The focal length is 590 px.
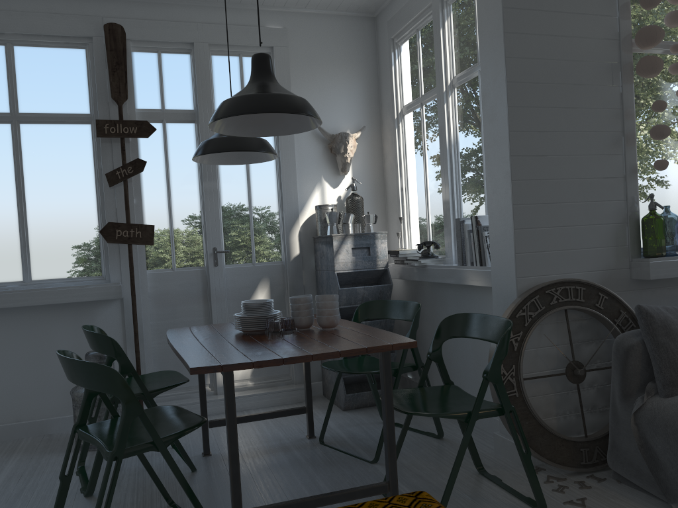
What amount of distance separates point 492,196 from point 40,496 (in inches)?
133

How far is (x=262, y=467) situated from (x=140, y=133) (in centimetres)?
293

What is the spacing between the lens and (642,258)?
3747 mm

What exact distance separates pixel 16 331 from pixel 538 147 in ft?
14.0

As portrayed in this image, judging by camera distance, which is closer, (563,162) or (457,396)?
(457,396)

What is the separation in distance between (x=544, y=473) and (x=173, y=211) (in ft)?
12.0

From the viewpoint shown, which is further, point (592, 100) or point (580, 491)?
point (592, 100)

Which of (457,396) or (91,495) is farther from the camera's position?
(91,495)

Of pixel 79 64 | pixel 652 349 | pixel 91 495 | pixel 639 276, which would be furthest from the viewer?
pixel 79 64

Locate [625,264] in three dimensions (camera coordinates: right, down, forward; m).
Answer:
(1.87, 0.00, 3.83)

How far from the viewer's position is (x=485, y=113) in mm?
3765

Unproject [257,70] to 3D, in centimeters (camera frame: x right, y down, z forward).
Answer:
(-46, -109, 330)

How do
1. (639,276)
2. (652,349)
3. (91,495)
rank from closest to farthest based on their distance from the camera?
(652,349)
(91,495)
(639,276)

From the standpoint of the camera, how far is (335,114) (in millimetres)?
5660

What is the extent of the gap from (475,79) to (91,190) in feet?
10.8

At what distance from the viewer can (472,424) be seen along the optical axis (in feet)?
9.33

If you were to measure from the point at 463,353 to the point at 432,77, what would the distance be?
229 cm

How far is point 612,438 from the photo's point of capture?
11.0 ft

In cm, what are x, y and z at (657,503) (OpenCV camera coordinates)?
(164, 123, 302)

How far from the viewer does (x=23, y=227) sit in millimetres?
4871

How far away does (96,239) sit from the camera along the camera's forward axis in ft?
16.6

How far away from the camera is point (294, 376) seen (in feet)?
18.2

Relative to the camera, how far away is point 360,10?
5.67 m
